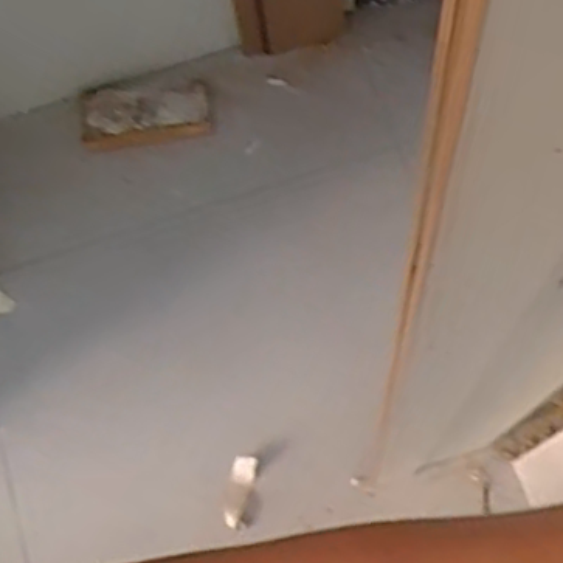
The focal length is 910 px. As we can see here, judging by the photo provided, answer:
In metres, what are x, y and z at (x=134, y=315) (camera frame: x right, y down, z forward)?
(-0.242, 0.056, 1.531)

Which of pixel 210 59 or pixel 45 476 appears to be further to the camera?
pixel 210 59

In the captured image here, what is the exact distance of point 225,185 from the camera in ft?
5.170

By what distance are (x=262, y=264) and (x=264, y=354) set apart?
158 millimetres

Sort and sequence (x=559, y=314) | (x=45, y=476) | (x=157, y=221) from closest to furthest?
(x=559, y=314)
(x=45, y=476)
(x=157, y=221)

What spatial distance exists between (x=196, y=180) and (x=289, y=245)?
195 millimetres

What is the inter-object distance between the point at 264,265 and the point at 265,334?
119 mm

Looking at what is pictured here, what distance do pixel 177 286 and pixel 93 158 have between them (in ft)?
0.829

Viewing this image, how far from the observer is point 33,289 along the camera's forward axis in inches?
58.03

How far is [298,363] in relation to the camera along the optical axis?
4.872 ft

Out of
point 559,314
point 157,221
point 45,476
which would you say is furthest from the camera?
point 157,221

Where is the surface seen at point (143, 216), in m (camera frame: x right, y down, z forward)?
(-0.231, -0.110, 1.558)

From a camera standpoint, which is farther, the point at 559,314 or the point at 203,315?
the point at 203,315

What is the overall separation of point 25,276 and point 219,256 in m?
0.312

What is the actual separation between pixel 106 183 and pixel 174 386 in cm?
35.8

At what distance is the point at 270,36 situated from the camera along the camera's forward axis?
154.6 cm

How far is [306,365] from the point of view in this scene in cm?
148.2

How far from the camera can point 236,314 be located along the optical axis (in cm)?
152.9

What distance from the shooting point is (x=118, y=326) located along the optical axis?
1523 millimetres

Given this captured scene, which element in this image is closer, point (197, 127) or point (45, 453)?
point (45, 453)

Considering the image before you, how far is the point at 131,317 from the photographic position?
1528 millimetres

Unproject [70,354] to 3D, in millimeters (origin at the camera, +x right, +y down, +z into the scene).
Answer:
(-336, 116, 1494)

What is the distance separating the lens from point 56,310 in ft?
4.892
